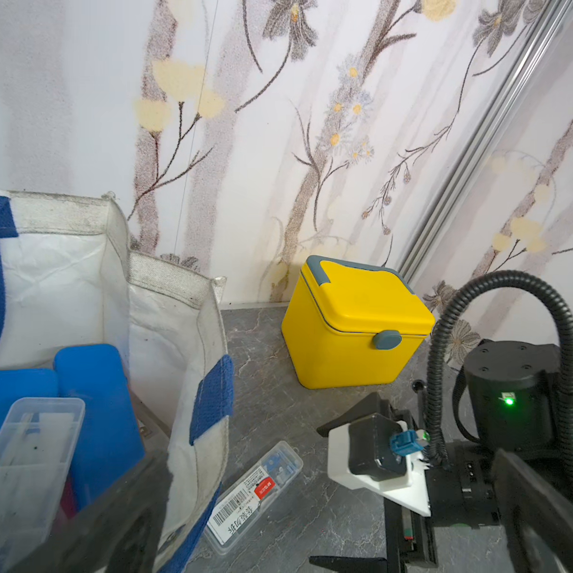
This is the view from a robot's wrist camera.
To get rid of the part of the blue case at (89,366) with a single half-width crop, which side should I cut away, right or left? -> left
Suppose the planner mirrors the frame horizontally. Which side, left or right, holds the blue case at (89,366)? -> right
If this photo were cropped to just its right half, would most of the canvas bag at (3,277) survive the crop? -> no
